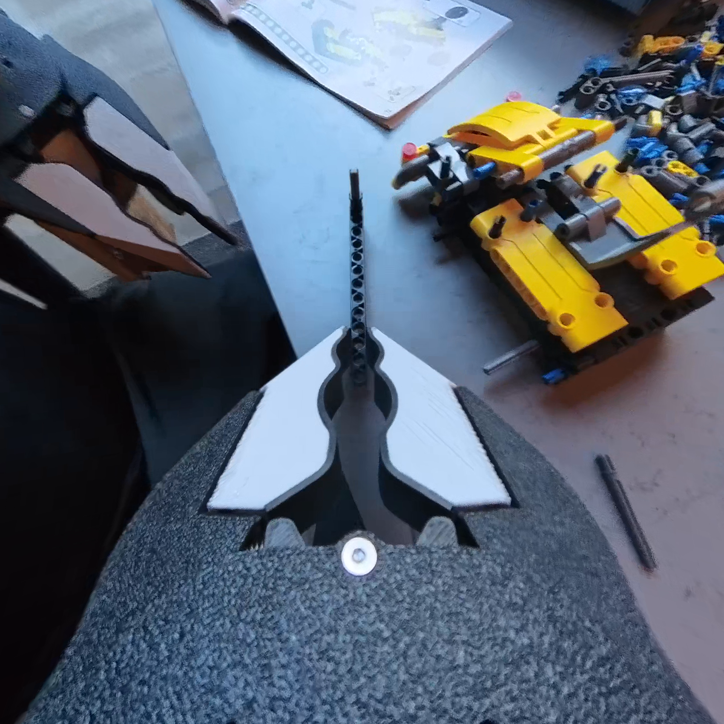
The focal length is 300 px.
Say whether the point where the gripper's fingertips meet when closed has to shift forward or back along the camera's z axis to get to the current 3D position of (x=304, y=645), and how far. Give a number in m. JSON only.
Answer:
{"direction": "back", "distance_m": 0.111}

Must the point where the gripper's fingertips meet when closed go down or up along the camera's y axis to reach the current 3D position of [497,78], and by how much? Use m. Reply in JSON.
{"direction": "up", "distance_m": 0.175}

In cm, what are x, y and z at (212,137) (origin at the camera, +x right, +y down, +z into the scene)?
(-10.6, -15.9, 21.5)

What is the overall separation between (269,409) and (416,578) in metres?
0.057

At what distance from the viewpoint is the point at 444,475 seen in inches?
2.75

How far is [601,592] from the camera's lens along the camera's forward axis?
2.00 inches

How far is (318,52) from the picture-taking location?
0.222 meters

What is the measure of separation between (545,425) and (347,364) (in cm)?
9.5

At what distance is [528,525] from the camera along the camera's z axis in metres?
0.060

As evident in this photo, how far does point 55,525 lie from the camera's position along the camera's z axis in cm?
17.2

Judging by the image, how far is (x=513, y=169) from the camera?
4.85 inches

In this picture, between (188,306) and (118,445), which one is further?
(188,306)

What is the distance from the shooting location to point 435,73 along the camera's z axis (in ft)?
0.682

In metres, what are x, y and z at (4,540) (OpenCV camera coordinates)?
(-0.180, 0.090, 0.153)

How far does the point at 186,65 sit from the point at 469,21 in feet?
0.711

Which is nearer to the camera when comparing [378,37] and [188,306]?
[378,37]

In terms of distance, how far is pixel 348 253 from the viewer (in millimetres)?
177

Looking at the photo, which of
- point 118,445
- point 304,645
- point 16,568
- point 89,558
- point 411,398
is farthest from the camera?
point 118,445

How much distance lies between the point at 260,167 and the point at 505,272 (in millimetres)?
173

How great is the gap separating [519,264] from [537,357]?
0.048m

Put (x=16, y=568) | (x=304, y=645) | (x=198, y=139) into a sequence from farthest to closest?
(x=198, y=139)
(x=16, y=568)
(x=304, y=645)

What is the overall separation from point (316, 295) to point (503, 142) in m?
0.112

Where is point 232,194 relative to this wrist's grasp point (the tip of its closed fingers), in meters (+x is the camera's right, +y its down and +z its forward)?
(-0.084, -0.095, 0.045)

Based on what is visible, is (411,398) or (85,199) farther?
(85,199)

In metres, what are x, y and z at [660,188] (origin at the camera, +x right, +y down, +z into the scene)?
(0.163, -0.095, 0.166)

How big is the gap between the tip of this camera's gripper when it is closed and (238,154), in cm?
16.2

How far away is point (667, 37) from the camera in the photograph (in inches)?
7.50
